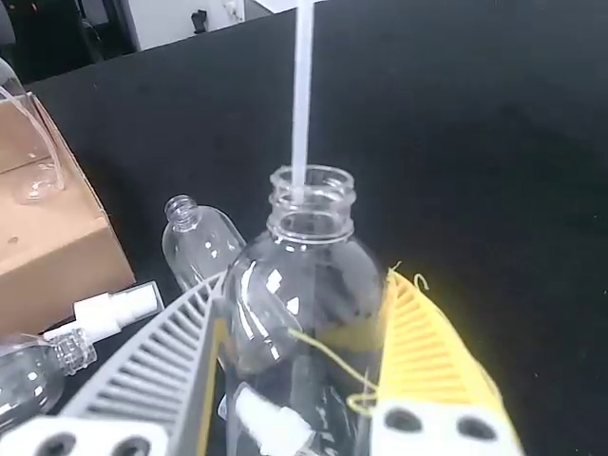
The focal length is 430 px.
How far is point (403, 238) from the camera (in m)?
0.286
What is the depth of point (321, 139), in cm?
36.6
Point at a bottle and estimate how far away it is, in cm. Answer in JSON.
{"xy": [305, 279], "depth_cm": 10.5}
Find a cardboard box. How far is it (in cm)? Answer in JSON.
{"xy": [62, 256], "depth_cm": 21.7}
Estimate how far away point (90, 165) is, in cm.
35.1
